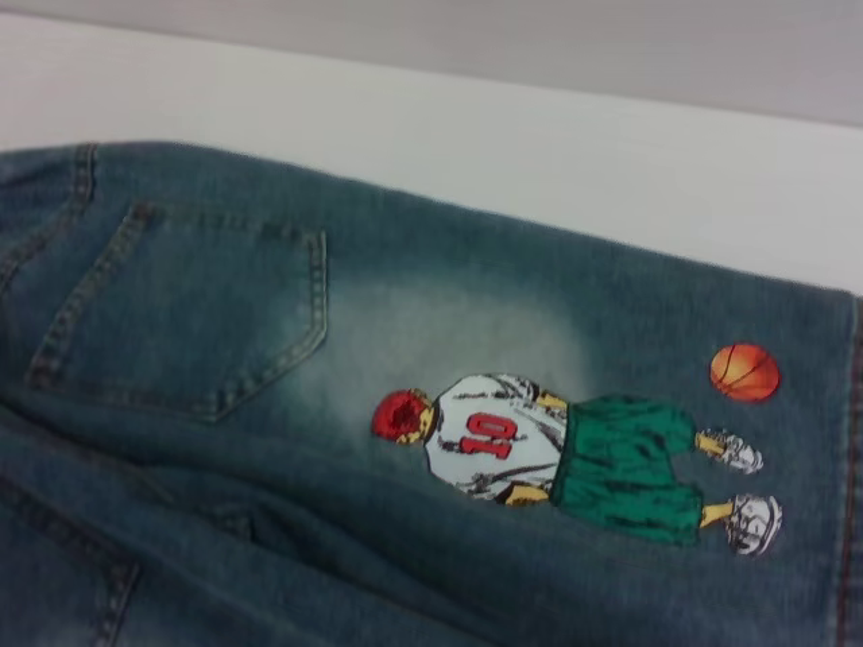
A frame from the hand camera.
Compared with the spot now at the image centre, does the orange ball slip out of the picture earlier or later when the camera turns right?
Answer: later
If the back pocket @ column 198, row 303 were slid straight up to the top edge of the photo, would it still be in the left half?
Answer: yes
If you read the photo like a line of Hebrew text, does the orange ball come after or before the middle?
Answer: before
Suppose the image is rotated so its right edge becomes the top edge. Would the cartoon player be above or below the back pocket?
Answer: above
